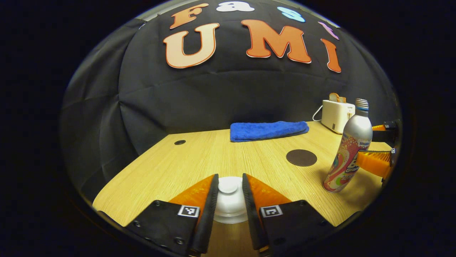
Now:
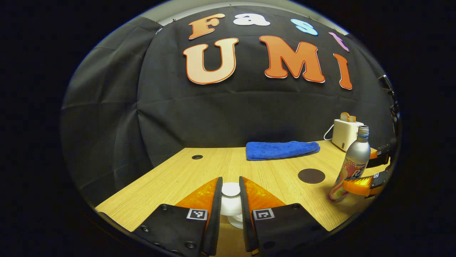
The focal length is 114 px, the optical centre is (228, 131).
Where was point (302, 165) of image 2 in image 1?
[291, 146]
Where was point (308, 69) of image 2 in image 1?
[293, 50]
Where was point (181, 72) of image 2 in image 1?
[161, 60]
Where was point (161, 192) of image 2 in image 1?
[142, 182]
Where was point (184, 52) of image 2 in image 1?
[164, 40]
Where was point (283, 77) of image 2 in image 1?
[265, 57]
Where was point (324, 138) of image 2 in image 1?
[313, 119]
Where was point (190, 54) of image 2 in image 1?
[170, 42]
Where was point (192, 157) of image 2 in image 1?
[175, 143]
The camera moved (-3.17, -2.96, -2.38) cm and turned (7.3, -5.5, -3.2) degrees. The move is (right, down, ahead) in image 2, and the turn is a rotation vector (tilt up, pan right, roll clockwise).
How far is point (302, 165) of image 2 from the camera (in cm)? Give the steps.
Same point in image 1: (291, 146)
Lens distortion: too large to triangulate
Estimated depth: about 34.1 cm
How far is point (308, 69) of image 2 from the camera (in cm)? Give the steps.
Same point in image 1: (293, 50)
Lens distortion: too large to triangulate
Estimated depth: about 38.9 cm
